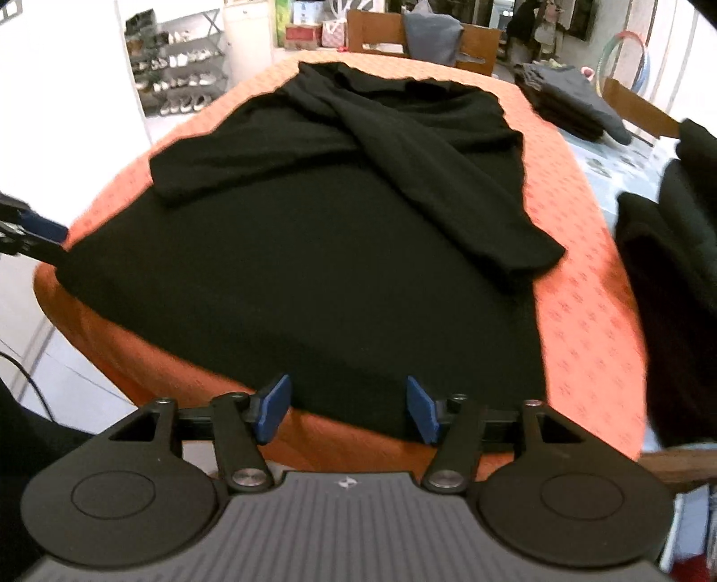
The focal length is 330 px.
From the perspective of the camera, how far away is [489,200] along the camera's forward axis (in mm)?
288

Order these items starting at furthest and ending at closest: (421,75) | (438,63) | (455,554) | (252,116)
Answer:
(438,63)
(421,75)
(252,116)
(455,554)

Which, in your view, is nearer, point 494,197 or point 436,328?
point 436,328

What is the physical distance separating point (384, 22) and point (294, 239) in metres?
0.801

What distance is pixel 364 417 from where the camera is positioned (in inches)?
7.10

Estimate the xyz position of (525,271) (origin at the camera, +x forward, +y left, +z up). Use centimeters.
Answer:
(23.8, -13.9, 2.6)

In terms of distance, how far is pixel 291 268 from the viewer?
0.796ft

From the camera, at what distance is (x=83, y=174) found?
107.7cm

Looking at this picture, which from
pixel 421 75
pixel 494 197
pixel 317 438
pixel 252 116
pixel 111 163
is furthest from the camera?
pixel 111 163

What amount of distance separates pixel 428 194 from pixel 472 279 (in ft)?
0.299

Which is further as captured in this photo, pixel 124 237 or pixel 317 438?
pixel 124 237

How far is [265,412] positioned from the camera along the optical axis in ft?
0.318

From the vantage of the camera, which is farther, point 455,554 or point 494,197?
point 494,197

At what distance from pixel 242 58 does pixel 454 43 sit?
2.218 m

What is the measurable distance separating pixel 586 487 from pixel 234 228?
280 mm

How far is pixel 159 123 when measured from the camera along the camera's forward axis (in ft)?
7.283

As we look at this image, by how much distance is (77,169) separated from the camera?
40.71 inches

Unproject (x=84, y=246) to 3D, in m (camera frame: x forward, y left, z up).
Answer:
(0.240, 0.250, 0.055)

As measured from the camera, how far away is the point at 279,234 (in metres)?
0.262

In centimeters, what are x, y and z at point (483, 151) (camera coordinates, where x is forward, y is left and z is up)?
(35.1, -16.2, 18.4)

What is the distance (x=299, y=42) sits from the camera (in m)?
1.898

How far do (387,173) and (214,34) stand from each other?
8.912 feet

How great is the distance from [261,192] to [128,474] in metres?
0.286
